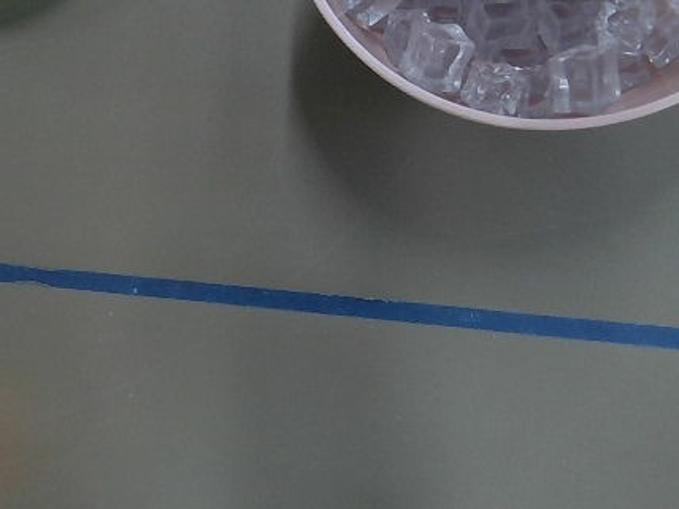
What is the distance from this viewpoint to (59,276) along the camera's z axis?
0.378 m

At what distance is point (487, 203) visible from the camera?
357 mm

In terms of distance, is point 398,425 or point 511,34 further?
point 398,425

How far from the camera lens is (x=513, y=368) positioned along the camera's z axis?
356 millimetres

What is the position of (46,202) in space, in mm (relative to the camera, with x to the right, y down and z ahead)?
(-153, -27, 379)

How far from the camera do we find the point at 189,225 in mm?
371

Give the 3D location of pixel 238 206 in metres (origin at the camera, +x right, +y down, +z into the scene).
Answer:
(-0.051, -0.024, 0.369)

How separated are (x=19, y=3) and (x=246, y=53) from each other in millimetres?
127

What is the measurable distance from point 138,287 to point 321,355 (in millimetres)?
100

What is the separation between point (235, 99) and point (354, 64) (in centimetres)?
6.3

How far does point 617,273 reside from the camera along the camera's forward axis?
1.153 feet

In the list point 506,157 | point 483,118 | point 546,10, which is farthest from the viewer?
point 506,157

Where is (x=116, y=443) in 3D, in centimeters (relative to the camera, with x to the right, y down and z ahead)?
(-11.4, 9.6, 37.5)

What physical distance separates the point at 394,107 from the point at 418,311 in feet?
0.333

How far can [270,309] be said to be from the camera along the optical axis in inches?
14.46

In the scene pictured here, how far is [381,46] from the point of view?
1.009 feet

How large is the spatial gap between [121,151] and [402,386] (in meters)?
0.186

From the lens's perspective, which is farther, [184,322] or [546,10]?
[184,322]

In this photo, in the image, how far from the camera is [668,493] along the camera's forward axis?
0.350 m

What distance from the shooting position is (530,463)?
0.355 meters

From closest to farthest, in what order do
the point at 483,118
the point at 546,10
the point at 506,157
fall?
1. the point at 483,118
2. the point at 546,10
3. the point at 506,157

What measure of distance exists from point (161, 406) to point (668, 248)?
10.19 inches

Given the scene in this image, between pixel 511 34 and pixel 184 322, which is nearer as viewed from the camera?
pixel 511 34
